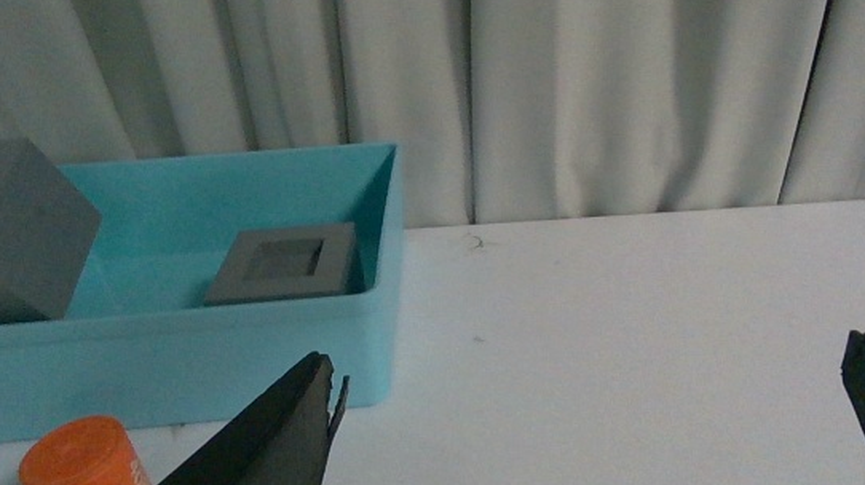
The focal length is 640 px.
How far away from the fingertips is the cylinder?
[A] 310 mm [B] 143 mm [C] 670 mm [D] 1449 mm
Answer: [A] 310 mm
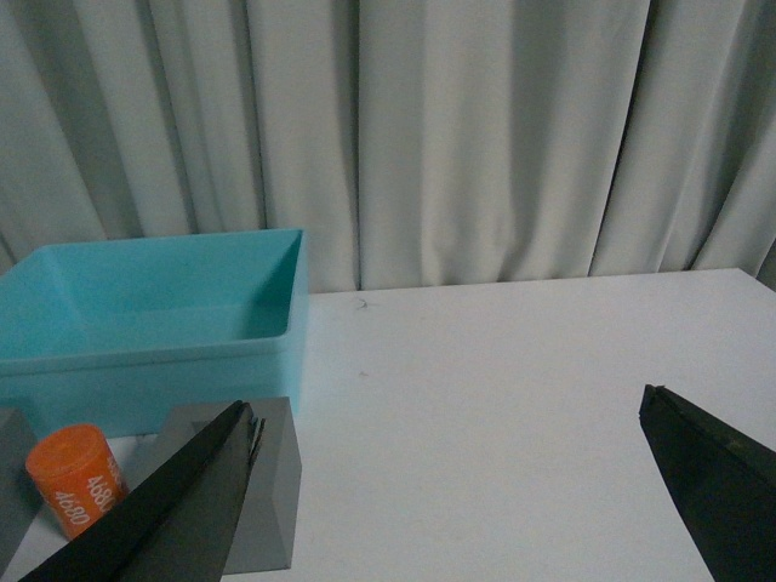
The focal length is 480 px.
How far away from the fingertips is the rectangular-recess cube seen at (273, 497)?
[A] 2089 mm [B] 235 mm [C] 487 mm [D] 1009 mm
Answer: [B] 235 mm
